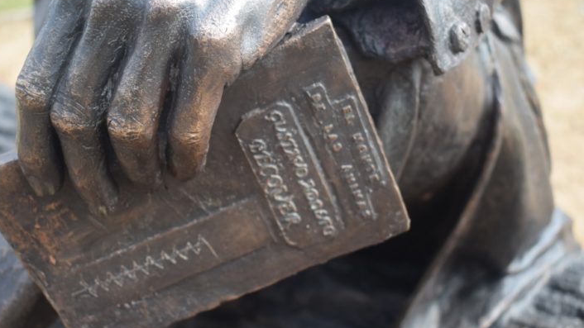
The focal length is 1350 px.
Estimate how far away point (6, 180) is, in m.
0.591
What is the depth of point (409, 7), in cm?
61.7
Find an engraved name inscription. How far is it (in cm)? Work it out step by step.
Position in the image: (288, 175)
Endpoints: (258, 111), (318, 236)
Apparent span = sqrt((318 - 258)^2 + (236 - 111)^2) = 139 px
Actual span ≈ 6.2 cm
Depth = focal length * actual span / apparent span = 1350 * 6.2 / 139 = 60.2 cm
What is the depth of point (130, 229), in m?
0.612
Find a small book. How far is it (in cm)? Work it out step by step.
Position in the image: (219, 216)
Endpoints: (37, 282), (375, 133)
Apparent span = sqrt((375 - 37)^2 + (282 - 133)^2) = 369 px
Actual span ≈ 16.7 cm
Depth = focal length * actual span / apparent span = 1350 * 16.7 / 369 = 61.1 cm
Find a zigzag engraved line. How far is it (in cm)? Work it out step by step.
Position in the image: (143, 268)
Endpoints: (72, 294), (209, 244)
Apparent span = sqrt((209 - 72)^2 + (294 - 244)^2) = 146 px
Actual span ≈ 6.7 cm
Depth = focal length * actual span / apparent span = 1350 * 6.7 / 146 = 62.0 cm
